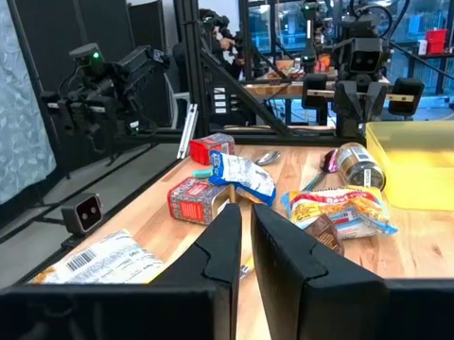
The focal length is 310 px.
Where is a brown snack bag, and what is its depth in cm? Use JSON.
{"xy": [321, 229], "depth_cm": 31.7}
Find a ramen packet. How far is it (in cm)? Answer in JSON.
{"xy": [352, 204], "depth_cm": 35.8}
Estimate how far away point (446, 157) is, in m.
0.598
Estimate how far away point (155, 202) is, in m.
0.529
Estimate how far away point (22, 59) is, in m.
2.372
